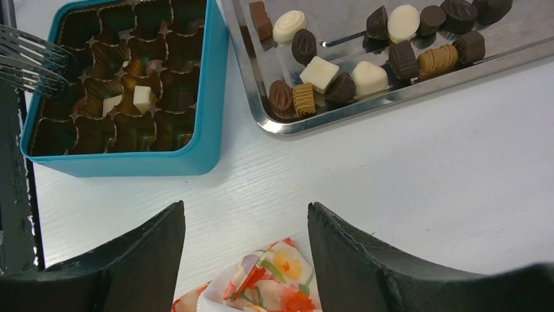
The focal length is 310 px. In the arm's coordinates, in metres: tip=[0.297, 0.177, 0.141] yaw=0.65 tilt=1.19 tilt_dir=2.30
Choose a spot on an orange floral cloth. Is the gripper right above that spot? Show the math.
Orange floral cloth: pixel (271, 288)
Going straight down, the gripper lands at: (276, 236)
Gap right in the picture ≈ -0.003 m
Gap up in the picture ≈ -0.044 m
Picture right, in the arm's axes = (cos(yaw), sin(yaw)) = (cos(0.65), sin(0.65)) = (0.796, 0.605)
Picture up, in the arm's axes = (-sin(yaw), cos(yaw)) = (-0.605, 0.796)
Move = gap right × picture right + gap up × picture up = -0.003 × (0.796, 0.605) + (-0.044) × (-0.605, 0.796) = (0.024, -0.037) m
New position = tip + move = (0.297, 0.177) + (0.024, -0.037) = (0.321, 0.140) m
Length of the move = √(0.024² + (-0.037)²) = 0.044 m
Lined up (within 0.02 m)? 0.044 ≥ 0.02, so no
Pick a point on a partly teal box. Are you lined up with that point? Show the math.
Partly teal box: pixel (192, 161)
Going straight down, the gripper lands at: (276, 236)
Gap right in the picture ≈ -0.068 m
Gap up in the picture ≈ 0.062 m
Picture right, in the arm's axes = (cos(yaw), sin(yaw)) = (cos(0.65), sin(0.65)) = (0.796, 0.605)
Picture up, in the arm's axes = (-sin(yaw), cos(yaw)) = (-0.605, 0.796)
Move = gap right × picture right + gap up × picture up = -0.068 × (0.796, 0.605) + 0.062 × (-0.605, 0.796) = (-0.092, 0.008) m
New position = tip + move = (0.297, 0.177) + (-0.092, 0.008) = (0.205, 0.185) m
Length of the move = √((-0.092)² + 0.008²) = 0.092 m
Lined up (within 0.02 m)? 0.092 ≥ 0.02, so no
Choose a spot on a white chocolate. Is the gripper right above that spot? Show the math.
White chocolate: pixel (318, 74)
Going straight down, the gripper lands at: (276, 236)
Gap right in the picture ≈ 0.045 m
Gap up in the picture ≈ 0.145 m
Picture right, in the arm's axes = (cos(yaw), sin(yaw)) = (cos(0.65), sin(0.65)) = (0.796, 0.605)
Picture up, in the arm's axes = (-sin(yaw), cos(yaw)) = (-0.605, 0.796)
Move = gap right × picture right + gap up × picture up = 0.045 × (0.796, 0.605) + 0.145 × (-0.605, 0.796) = (-0.052, 0.143) m
New position = tip + move = (0.297, 0.177) + (-0.052, 0.143) = (0.245, 0.320) m
Length of the move = √((-0.052)² + 0.143²) = 0.152 m
Lined up (within 0.02 m)? 0.152 ≥ 0.02, so no
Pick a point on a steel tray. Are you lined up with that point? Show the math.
Steel tray: pixel (519, 37)
Going straight down, the gripper lands at: (276, 236)
Gap right in the picture ≈ 0.224 m
Gap up in the picture ≈ 0.170 m
Picture right, in the arm's axes = (cos(yaw), sin(yaw)) = (cos(0.65), sin(0.65)) = (0.796, 0.605)
Picture up, in the arm's axes = (-sin(yaw), cos(yaw)) = (-0.605, 0.796)
Move = gap right × picture right + gap up × picture up = 0.224 × (0.796, 0.605) + 0.170 × (-0.605, 0.796) = (0.075, 0.271) m
New position = tip + move = (0.297, 0.177) + (0.075, 0.271) = (0.372, 0.448) m
Length of the move = √(0.075² + 0.271²) = 0.281 m
Lined up (within 0.02 m)? 0.281 ≥ 0.02, so no
